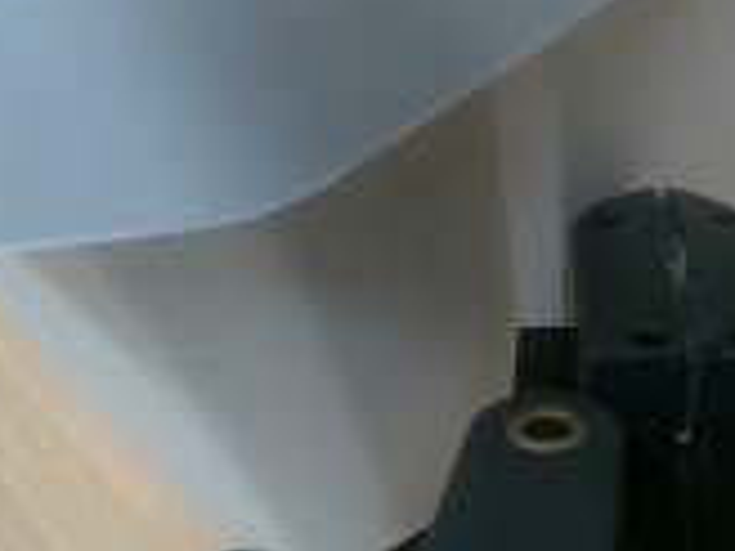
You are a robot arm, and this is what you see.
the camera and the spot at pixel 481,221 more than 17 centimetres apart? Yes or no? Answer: No.
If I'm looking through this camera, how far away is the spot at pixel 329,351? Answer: ~8.6 centimetres.
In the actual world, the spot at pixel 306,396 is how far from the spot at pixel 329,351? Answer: ~0.6 centimetres.
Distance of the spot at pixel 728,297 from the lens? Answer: ~7.9 centimetres.
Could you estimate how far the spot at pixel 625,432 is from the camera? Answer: ~7.6 centimetres.
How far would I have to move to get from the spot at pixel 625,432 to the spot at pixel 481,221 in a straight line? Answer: ~2.3 centimetres.
